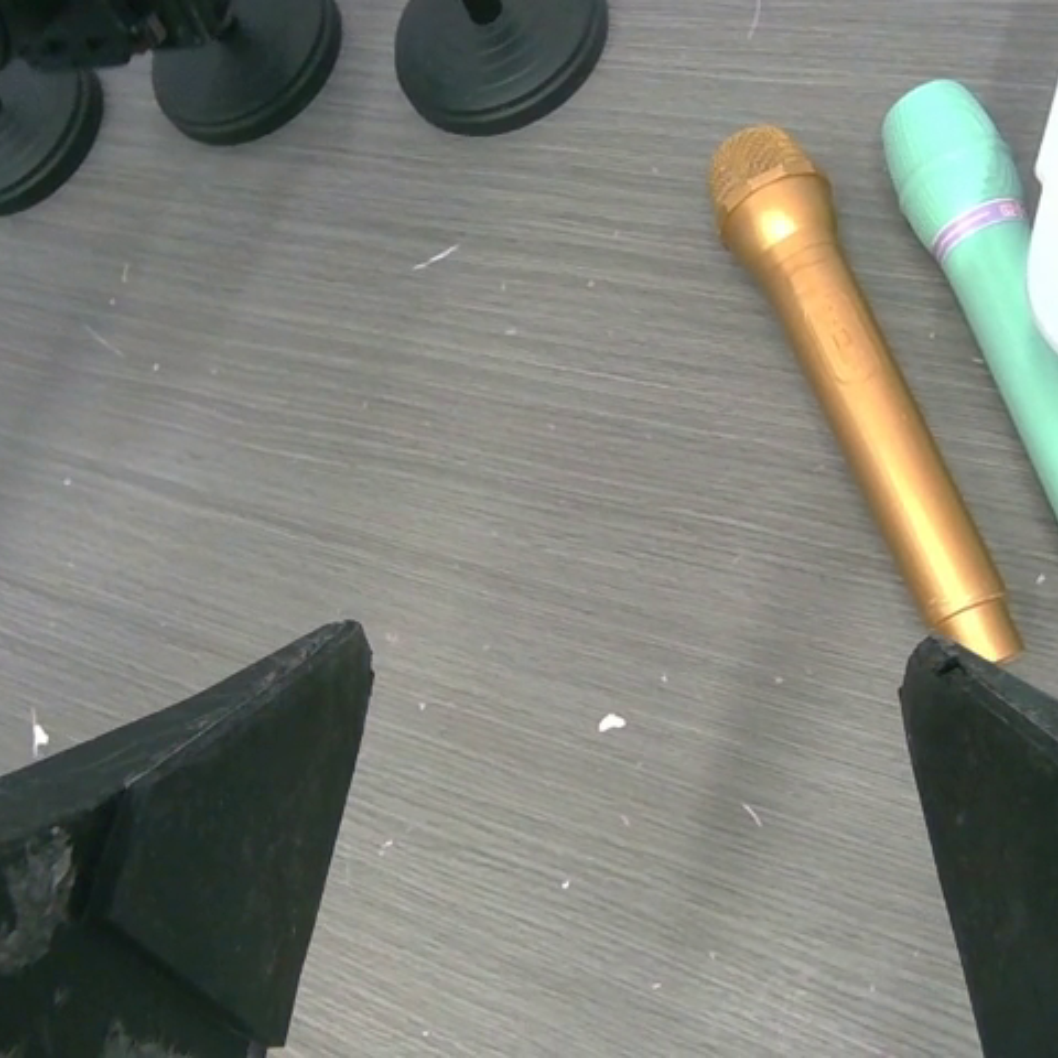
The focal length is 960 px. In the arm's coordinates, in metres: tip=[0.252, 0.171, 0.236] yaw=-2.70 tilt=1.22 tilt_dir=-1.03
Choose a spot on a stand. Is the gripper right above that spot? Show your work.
Stand: at (494, 56)
Where the gripper would land: (794, 779)
Error right in the picture ≈ -0.123 m
Error up in the picture ≈ 0.343 m
Picture right, in the arm's axes = (cos(yaw), sin(yaw)) = (cos(-2.70), sin(-2.70)) = (-0.904, -0.427)
Picture up, in the arm's axes = (-sin(yaw), cos(yaw)) = (0.427, -0.904)
Move = error right × picture right + error up × picture up = -0.123 × (-0.904, -0.427) + 0.343 × (0.427, -0.904) = (0.258, -0.258) m
Goal = tip + move = (0.252, 0.171) + (0.258, -0.258) = (0.510, -0.087) m
Length of the move = √(0.258² + (-0.258)²) = 0.365 m
Lined up (within 0.02 m)? 0.365 ≥ 0.02, so no
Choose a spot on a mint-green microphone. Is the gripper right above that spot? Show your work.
Mint-green microphone: at (951, 159)
Where the gripper would land: (794, 779)
Error right in the picture ≈ 0.077 m
Error up in the picture ≈ 0.221 m
Picture right, in the arm's axes = (cos(yaw), sin(yaw)) = (cos(-2.70), sin(-2.70)) = (-0.904, -0.427)
Picture up, in the arm's axes = (-sin(yaw), cos(yaw)) = (0.427, -0.904)
Move = error right × picture right + error up × picture up = 0.077 × (-0.904, -0.427) + 0.221 × (0.427, -0.904) = (0.025, -0.233) m
Goal = tip + move = (0.252, 0.171) + (0.025, -0.233) = (0.277, -0.062) m
Length of the move = √(0.025² + (-0.233)²) = 0.234 m
Lined up (within 0.02 m)? 0.234 ≥ 0.02, so no
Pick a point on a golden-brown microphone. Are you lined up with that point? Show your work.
Golden-brown microphone: at (774, 214)
Where the gripper would land: (794, 779)
Error right in the picture ≈ 0.010 m (measured in the arm's xy plane; from this camera angle, the point appears left of the landing spot)
Error up in the picture ≈ 0.210 m
Picture right, in the arm's axes = (cos(yaw), sin(yaw)) = (cos(-2.70), sin(-2.70)) = (-0.904, -0.427)
Picture up, in the arm's axes = (-sin(yaw), cos(yaw)) = (0.427, -0.904)
Move = error right × picture right + error up × picture up = 0.010 × (-0.904, -0.427) + 0.210 × (0.427, -0.904) = (0.081, -0.194) m
Goal = tip + move = (0.252, 0.171) + (0.081, -0.194) = (0.333, -0.023) m
Length of the move = √(0.081² + (-0.194)²) = 0.210 m
Lined up (within 0.02 m)? 0.210 ≥ 0.02, so no
